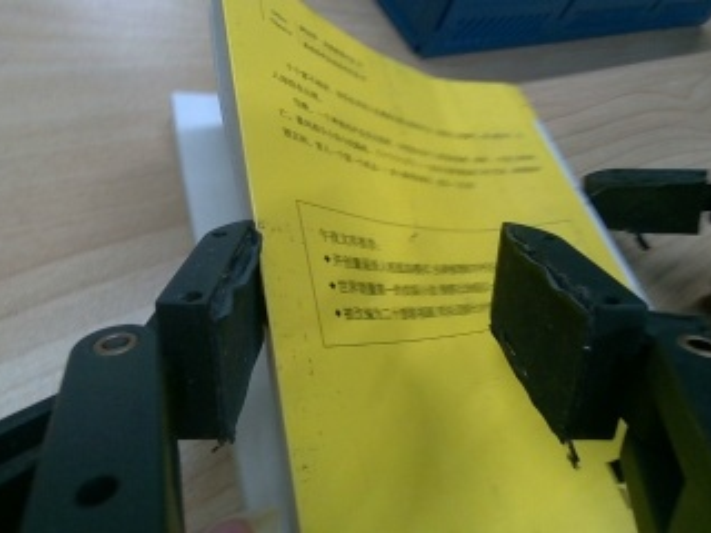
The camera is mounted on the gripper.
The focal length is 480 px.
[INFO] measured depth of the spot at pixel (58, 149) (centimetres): 15
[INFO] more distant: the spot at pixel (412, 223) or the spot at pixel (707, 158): spot at pixel (707, 158)
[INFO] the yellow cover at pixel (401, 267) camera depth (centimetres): 11
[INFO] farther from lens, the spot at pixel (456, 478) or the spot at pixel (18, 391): spot at pixel (18, 391)
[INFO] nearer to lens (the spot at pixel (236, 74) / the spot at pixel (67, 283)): spot at pixel (236, 74)
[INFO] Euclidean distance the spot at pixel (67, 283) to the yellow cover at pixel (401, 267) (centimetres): 9
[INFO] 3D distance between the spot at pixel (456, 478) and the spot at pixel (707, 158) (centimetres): 25
